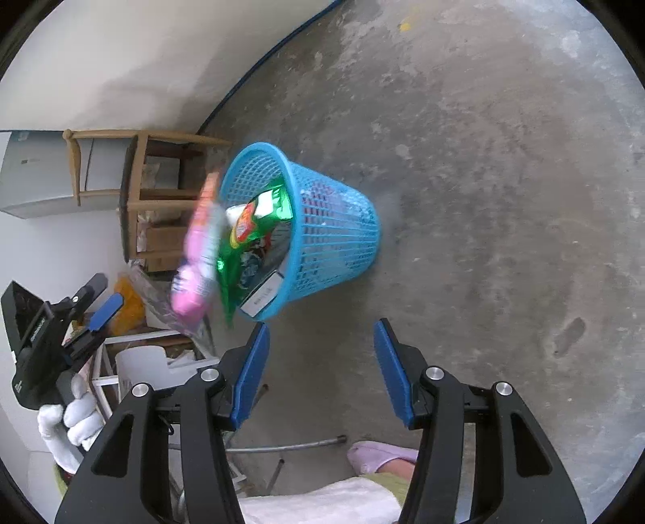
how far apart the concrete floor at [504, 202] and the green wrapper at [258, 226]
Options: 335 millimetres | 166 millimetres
335 millimetres
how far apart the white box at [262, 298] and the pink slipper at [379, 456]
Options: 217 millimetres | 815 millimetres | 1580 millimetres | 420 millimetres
420 millimetres
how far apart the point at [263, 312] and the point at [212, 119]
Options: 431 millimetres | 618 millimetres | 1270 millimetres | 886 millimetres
1270 millimetres
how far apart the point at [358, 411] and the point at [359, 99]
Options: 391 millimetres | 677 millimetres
677 millimetres
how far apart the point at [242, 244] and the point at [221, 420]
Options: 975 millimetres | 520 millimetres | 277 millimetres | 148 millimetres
277 millimetres
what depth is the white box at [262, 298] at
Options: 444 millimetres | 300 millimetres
300 millimetres
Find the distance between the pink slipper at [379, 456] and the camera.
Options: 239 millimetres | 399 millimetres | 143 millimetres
399 millimetres
